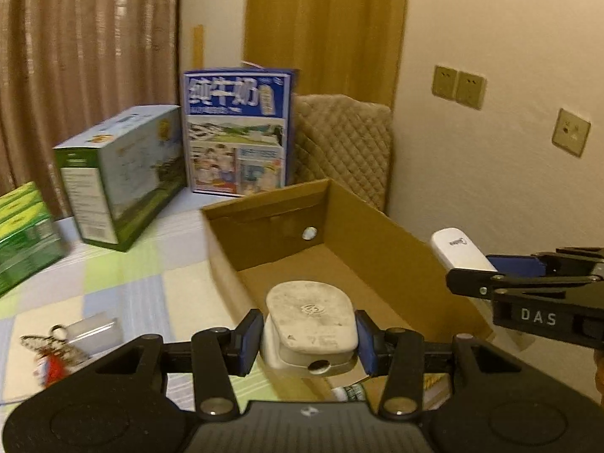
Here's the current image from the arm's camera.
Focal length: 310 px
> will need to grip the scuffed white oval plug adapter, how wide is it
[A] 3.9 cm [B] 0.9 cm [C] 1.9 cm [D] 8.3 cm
A
